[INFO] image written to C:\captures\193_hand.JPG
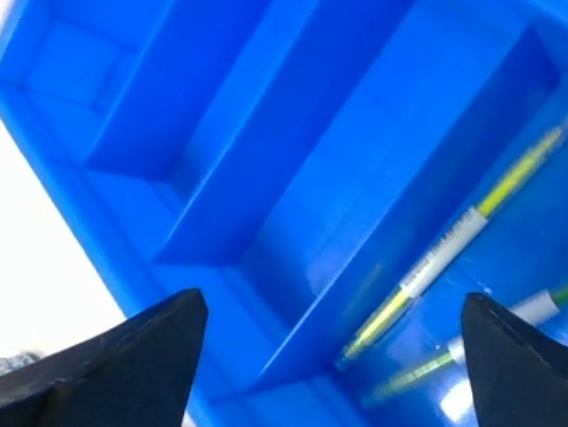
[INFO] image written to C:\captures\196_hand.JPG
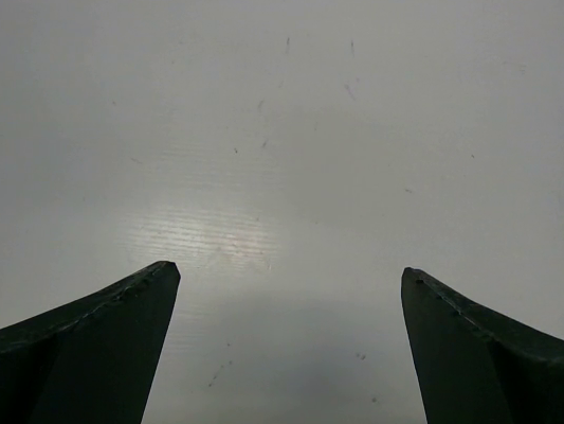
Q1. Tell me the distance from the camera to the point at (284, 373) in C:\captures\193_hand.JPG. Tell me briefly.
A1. Depth: 23.7 centimetres.

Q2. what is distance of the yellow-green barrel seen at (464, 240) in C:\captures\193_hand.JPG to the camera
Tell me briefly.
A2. Its depth is about 22.4 centimetres.

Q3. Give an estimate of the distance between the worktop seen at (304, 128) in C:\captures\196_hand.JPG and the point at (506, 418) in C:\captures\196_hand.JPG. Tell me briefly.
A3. They're about 34.6 centimetres apart.

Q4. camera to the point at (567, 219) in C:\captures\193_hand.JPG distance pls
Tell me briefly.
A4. Maybe 20.6 centimetres.

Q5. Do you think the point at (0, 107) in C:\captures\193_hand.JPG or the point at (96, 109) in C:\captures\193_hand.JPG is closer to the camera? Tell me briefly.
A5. The point at (0, 107) in C:\captures\193_hand.JPG is closest.

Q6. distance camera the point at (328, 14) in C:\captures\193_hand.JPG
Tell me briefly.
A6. Maybe 23.5 centimetres.

